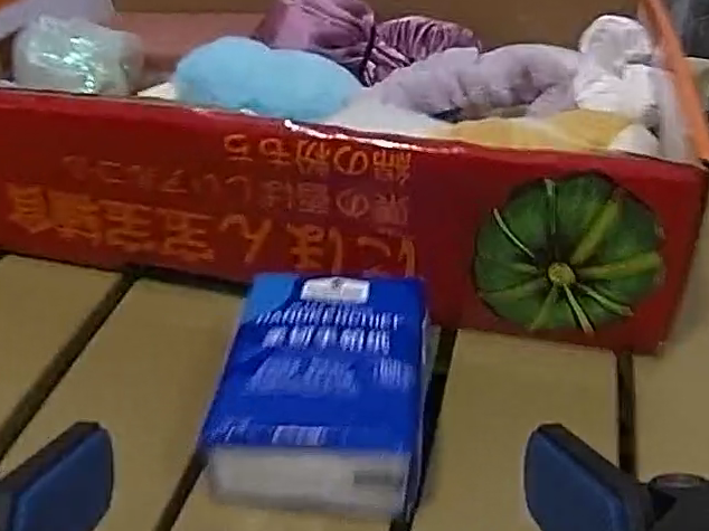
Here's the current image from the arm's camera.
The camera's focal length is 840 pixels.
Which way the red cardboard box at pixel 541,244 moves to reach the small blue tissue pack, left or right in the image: left.
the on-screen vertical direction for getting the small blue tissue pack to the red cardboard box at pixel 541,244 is up
